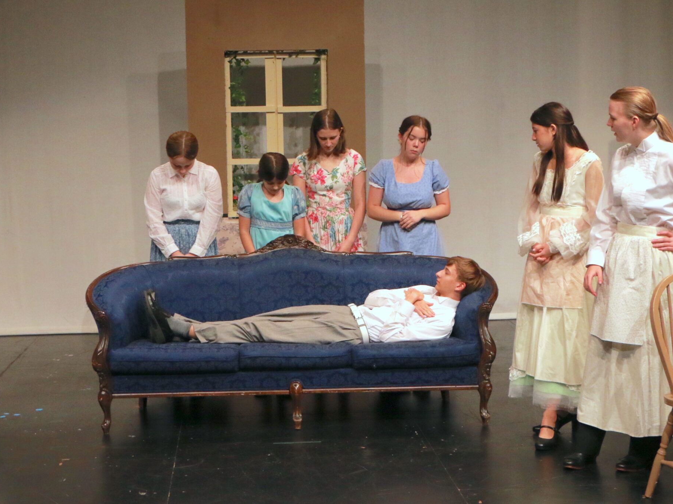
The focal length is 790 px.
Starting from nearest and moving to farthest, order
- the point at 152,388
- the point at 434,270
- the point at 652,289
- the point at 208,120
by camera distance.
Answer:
the point at 652,289
the point at 152,388
the point at 434,270
the point at 208,120

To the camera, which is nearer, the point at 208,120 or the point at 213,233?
the point at 213,233

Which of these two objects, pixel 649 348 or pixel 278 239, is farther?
pixel 278 239

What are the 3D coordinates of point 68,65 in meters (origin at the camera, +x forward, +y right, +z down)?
(6.52, -2.24, -1.56)

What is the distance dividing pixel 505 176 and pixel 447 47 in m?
1.22

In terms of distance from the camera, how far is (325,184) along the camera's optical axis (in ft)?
15.5

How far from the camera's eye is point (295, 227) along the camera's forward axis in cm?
480

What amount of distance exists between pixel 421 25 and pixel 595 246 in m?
4.00

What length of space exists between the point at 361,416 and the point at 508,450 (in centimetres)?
83

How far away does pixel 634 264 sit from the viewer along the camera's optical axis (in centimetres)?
309

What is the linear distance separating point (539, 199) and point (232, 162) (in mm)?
3157

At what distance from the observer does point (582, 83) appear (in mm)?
6987

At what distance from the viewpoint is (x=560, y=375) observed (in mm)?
3577

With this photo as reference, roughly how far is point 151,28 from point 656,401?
5.05 metres

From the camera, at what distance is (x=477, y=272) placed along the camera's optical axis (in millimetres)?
4232

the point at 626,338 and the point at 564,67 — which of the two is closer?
the point at 626,338

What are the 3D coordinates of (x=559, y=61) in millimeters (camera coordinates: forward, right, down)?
(6943, 1910, -1634)

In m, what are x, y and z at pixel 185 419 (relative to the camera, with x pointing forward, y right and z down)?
(4.13, -0.79, 0.88)

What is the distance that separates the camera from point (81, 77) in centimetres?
654

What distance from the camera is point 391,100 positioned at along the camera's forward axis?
6794 mm

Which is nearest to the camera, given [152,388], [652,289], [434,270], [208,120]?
[652,289]

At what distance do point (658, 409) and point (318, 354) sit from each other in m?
1.56

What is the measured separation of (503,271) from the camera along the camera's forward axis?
23.3 ft
